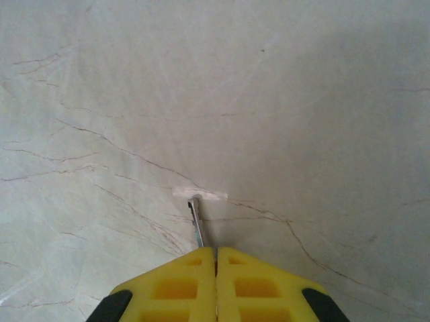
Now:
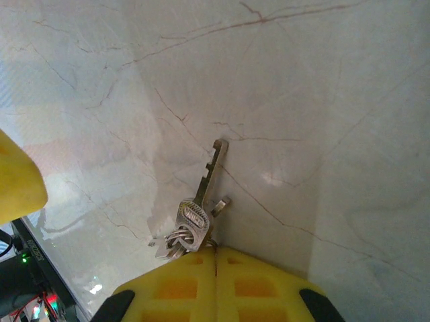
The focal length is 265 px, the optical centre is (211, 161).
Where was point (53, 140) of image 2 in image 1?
out of view
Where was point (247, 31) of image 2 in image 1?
out of view
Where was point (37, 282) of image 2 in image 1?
out of view
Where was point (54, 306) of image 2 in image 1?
out of view
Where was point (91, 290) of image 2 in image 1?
out of view
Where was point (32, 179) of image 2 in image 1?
out of view
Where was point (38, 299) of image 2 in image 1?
out of view
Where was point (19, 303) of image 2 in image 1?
out of view
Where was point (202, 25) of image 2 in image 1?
out of view
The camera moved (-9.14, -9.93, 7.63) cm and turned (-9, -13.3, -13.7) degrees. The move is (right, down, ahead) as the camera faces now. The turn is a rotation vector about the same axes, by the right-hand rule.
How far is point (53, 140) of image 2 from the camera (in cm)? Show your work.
Match in image 1: out of view, so can't triangulate
Estimated depth: about 18.4 cm
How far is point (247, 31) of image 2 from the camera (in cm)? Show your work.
Match in image 1: out of view, so can't triangulate
Estimated depth: about 6.3 cm
